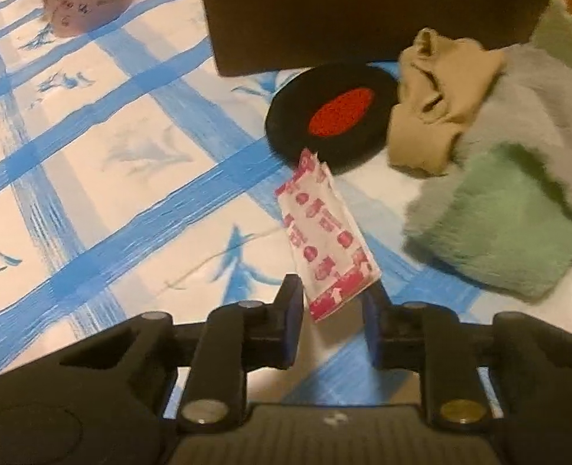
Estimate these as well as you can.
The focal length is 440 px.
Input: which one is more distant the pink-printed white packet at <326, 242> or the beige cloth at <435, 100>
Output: The beige cloth
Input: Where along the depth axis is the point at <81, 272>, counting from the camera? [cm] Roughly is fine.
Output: ~21 centimeters
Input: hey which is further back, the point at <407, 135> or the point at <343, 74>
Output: The point at <343, 74>
